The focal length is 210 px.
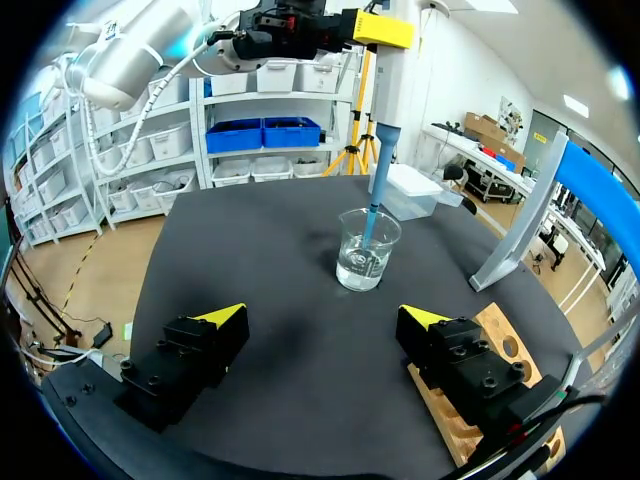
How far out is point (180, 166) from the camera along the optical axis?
1.522m

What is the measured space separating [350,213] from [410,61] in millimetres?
171

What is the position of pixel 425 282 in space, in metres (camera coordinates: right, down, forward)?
(0.142, 0.069, 0.267)

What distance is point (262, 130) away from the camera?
132.7 cm

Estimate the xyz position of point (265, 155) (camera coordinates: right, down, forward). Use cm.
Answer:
(-53.7, -71.1, 179.2)

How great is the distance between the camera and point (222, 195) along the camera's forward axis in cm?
40.6

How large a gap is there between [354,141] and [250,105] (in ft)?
3.422

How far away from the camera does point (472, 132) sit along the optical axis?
2.291 m

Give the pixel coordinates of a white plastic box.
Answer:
(415, 191)

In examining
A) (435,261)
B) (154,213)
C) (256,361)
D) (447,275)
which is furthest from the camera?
(154,213)

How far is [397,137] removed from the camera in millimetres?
154

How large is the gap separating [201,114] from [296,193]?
130.2 centimetres

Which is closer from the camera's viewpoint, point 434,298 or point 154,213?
point 434,298

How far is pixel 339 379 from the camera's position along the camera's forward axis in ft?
0.536

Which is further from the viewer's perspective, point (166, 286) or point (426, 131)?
point (426, 131)

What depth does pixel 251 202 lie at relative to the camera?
389 mm

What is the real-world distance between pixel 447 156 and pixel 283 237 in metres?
3.059

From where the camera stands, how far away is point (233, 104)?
1561 mm
